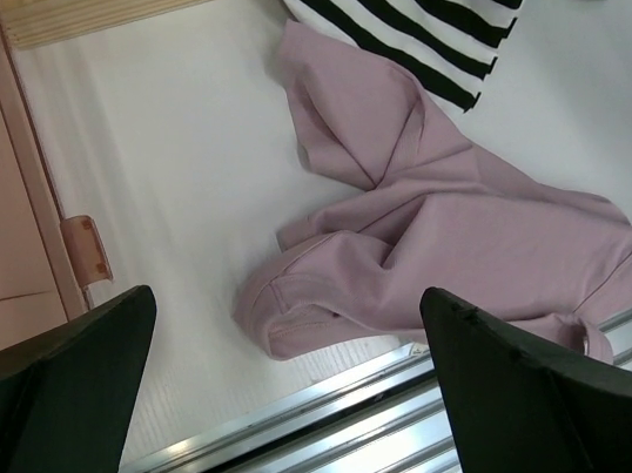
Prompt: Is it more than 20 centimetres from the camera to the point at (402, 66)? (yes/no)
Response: Yes

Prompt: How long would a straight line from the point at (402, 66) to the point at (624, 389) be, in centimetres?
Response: The distance is about 36.5 centimetres.

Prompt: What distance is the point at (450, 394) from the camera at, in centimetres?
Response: Depth: 13.0 centimetres.

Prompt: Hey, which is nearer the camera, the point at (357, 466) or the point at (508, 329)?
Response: Looks like the point at (508, 329).

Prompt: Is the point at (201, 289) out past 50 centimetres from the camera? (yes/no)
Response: No

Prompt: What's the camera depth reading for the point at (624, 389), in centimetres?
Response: About 7.2 centimetres.

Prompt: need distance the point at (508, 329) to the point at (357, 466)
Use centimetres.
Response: roughly 28.2 centimetres

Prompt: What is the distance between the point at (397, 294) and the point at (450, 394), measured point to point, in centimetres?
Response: The distance is about 19.4 centimetres.

